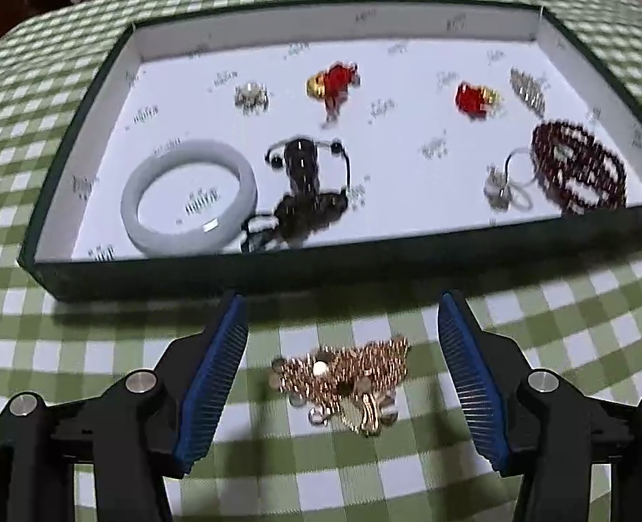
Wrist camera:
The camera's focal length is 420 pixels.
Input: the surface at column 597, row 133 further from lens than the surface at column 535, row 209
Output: Yes.
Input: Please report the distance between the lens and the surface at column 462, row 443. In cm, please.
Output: 13.9 cm.
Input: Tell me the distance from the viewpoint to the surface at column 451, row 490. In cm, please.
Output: 12.9 cm.
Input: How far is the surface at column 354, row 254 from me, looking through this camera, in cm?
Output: 14.9 cm.
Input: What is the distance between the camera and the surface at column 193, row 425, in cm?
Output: 7.5 cm.
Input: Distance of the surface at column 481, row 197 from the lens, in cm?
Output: 19.8 cm.
